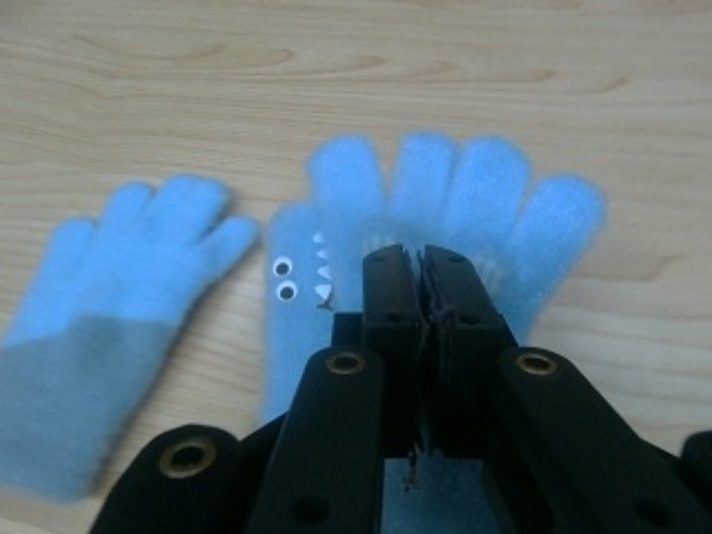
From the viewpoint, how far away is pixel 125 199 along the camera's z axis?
20.9 cm

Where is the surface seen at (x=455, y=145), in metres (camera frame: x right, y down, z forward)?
(0.043, -0.053, 0.211)

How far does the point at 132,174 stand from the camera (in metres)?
0.225

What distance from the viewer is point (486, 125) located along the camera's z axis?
0.708ft

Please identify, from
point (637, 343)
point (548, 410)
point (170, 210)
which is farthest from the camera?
point (170, 210)

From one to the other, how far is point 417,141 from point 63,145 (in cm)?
17.4

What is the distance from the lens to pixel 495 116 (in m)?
0.218

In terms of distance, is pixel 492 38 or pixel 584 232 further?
pixel 492 38

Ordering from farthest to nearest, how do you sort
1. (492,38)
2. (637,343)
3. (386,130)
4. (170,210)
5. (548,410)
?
(492,38) > (386,130) > (170,210) > (637,343) > (548,410)

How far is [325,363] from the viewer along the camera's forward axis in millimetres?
76

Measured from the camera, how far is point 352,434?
60 millimetres

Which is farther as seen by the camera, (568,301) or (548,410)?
(568,301)

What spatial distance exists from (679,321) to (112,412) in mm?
193

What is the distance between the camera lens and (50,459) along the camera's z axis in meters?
0.147

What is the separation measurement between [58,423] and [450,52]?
0.231 m

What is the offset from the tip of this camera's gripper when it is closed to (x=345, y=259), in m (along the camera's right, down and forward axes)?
(-0.014, -0.011, 0.057)

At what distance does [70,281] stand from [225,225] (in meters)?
0.063

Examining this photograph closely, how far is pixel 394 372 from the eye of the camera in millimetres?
83

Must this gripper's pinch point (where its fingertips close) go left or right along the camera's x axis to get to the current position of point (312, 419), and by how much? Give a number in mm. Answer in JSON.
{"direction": "left", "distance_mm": 16}

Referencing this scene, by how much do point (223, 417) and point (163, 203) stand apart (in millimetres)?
94

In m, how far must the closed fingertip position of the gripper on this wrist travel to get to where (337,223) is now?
0.070

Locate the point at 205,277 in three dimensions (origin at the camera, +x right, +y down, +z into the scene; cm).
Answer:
(-5.7, 0.4, 18.4)

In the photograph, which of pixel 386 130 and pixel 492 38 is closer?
pixel 386 130

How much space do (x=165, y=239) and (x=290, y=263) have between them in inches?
2.08

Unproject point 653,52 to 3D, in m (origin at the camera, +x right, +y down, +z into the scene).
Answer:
(0.143, -0.103, 0.228)

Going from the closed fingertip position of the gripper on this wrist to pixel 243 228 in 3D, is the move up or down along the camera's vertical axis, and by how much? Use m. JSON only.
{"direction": "up", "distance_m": 0.024}

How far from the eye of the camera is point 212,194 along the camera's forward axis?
204 mm
